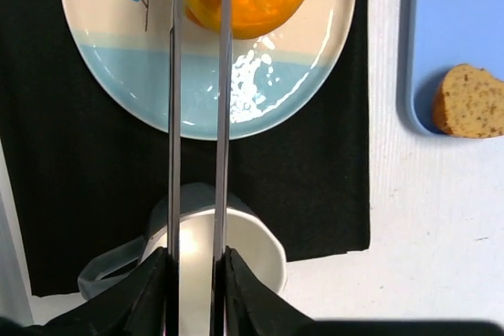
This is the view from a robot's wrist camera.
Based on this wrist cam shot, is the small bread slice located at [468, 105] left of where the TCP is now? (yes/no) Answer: no
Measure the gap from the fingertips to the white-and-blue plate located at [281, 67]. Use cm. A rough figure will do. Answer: approx. 19 centimetres
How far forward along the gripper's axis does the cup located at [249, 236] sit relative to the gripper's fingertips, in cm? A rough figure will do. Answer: approx. 3 centimetres
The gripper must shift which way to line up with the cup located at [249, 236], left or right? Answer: right
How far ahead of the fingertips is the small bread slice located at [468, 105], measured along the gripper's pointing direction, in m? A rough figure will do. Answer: approx. 0.17 metres
